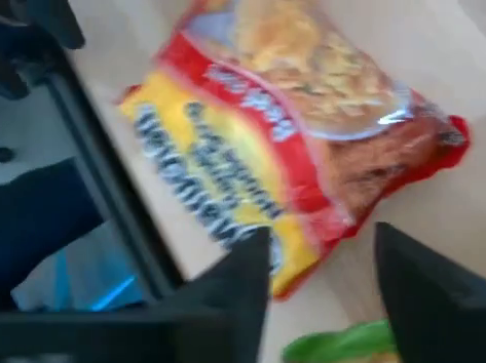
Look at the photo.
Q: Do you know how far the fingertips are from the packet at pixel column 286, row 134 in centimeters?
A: 4.5 centimeters.
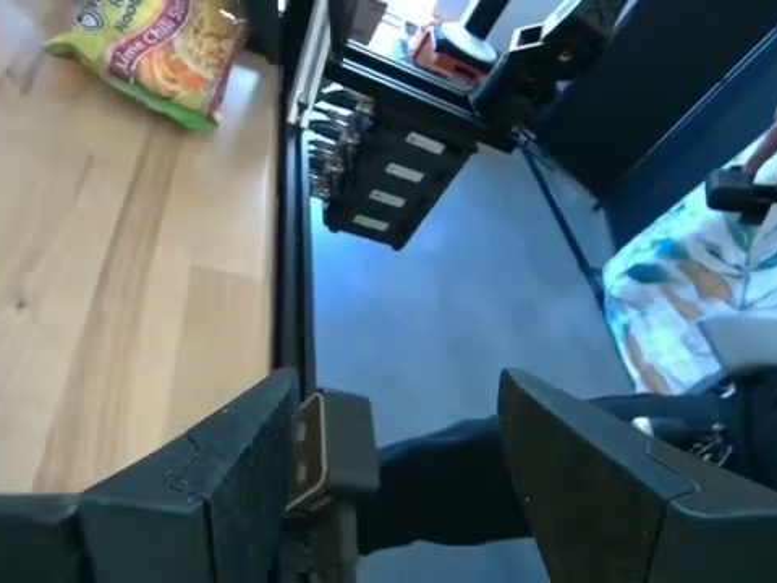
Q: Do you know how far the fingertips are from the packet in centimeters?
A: 35.3 centimeters.
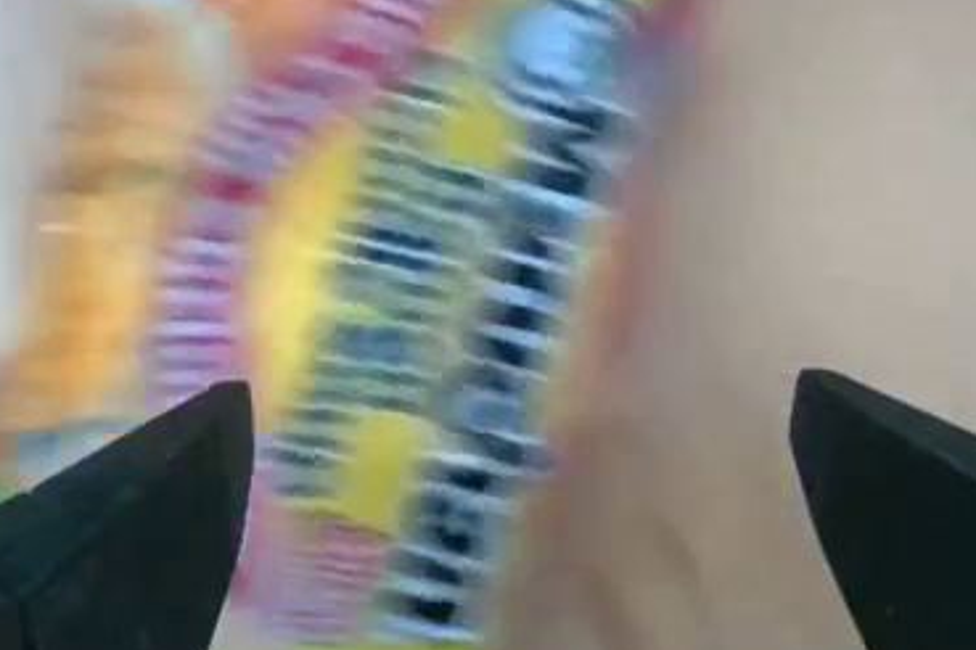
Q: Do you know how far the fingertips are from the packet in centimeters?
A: 6.6 centimeters.
